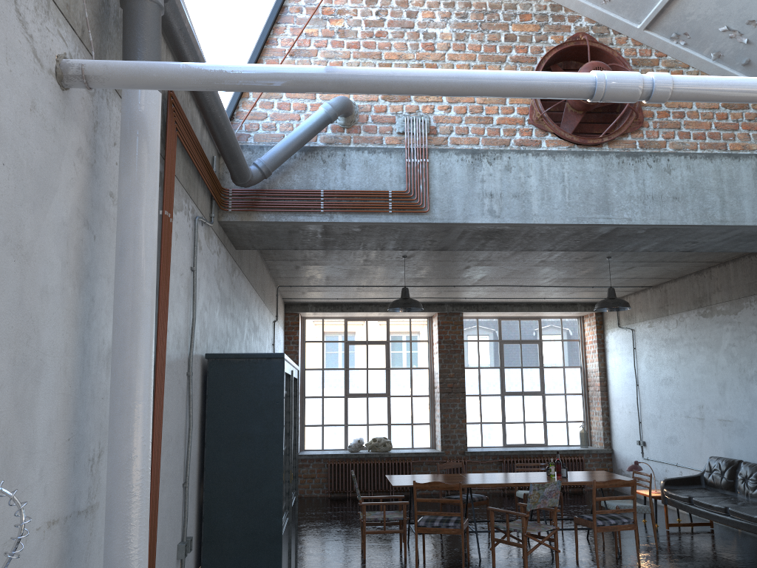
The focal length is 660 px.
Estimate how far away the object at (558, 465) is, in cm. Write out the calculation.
Edges: (558, 451), (558, 478)
Actual size ~ 36.8 cm
Size in pixels = 478 - 451 = 27 px
Depth = focal length * actual size / size in pixels = 660 * 36.8 / 27 = 899.6 cm
